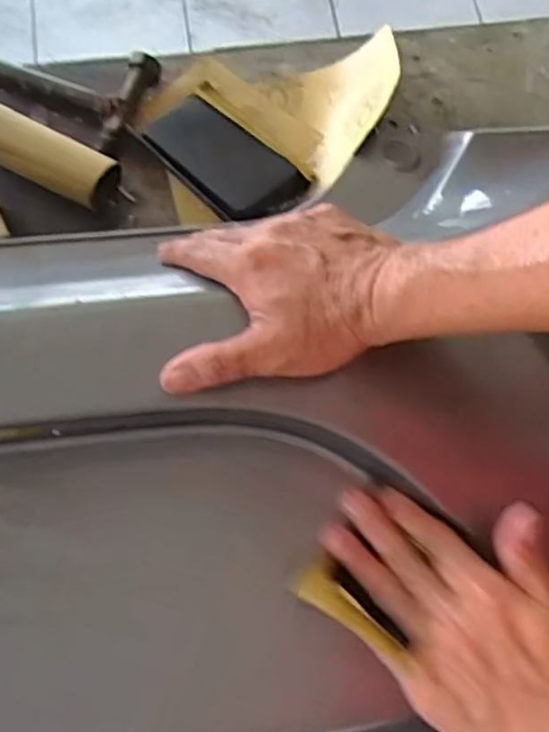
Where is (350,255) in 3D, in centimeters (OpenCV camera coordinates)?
(4.3, -6.3, 41.0)

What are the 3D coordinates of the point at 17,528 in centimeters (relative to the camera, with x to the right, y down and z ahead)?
(-16.1, 10.2, 44.2)

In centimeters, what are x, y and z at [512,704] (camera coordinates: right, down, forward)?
(12.5, 17.8, 36.8)

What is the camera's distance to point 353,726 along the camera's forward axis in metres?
0.416

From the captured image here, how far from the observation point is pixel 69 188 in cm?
57.5

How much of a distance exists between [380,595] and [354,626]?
1.08 inches

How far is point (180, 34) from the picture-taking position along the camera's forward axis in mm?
1459

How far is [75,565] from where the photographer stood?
441mm

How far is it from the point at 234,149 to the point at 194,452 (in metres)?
0.286

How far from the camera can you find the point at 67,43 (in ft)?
4.699

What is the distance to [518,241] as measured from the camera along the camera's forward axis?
337mm

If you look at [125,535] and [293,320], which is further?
[125,535]

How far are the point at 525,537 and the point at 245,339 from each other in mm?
191

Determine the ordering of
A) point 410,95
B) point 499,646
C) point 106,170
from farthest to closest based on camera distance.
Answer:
point 410,95
point 106,170
point 499,646

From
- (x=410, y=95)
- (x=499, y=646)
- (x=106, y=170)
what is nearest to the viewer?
(x=499, y=646)

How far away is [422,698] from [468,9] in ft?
4.679

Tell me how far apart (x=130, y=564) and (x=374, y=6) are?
4.383 feet

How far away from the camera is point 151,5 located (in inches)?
58.17

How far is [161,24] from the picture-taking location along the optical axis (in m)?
1.466

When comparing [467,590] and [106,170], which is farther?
[106,170]

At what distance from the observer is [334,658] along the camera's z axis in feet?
1.405

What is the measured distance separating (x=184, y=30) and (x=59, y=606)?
1.311 m
